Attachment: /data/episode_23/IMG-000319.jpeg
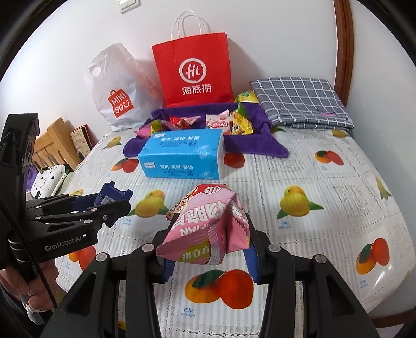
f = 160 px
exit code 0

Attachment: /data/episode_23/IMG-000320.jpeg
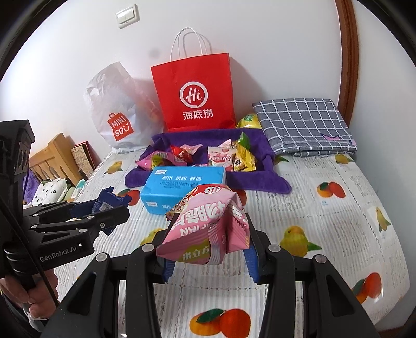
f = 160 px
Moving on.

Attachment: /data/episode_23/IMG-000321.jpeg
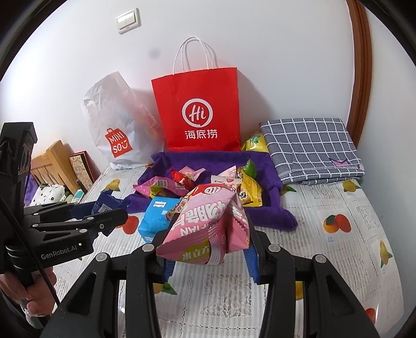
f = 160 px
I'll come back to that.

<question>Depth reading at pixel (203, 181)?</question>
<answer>16.5 inches</answer>
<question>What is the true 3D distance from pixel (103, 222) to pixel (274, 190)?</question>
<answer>12.5 inches</answer>
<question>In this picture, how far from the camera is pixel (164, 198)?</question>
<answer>12.0 inches</answer>
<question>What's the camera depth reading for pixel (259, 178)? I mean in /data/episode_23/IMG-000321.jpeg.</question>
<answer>16.1 inches</answer>
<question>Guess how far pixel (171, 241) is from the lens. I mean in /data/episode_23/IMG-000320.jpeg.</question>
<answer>2.9 inches</answer>
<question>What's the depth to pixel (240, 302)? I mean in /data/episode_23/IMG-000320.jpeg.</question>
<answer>6.8 inches</answer>
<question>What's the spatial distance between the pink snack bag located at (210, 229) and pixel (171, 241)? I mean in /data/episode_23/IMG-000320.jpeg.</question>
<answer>0.9 inches</answer>
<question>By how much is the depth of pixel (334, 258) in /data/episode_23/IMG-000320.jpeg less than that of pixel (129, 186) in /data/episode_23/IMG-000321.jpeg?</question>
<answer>10.1 inches</answer>
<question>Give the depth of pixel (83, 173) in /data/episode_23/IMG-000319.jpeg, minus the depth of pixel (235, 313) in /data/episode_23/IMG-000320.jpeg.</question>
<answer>8.3 inches</answer>
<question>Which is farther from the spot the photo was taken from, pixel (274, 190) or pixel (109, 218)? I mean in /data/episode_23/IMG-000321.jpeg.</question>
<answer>Pixel (274, 190)</answer>
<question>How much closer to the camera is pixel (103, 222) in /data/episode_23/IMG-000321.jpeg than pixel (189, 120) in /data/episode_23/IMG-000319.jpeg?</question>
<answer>11.7 inches</answer>
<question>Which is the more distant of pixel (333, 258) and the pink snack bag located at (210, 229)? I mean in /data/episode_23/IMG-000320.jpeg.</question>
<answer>Pixel (333, 258)</answer>
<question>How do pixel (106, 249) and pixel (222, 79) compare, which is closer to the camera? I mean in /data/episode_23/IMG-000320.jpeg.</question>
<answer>Pixel (106, 249)</answer>
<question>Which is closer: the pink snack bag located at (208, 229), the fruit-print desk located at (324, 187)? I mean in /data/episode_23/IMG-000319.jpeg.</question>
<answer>The pink snack bag</answer>
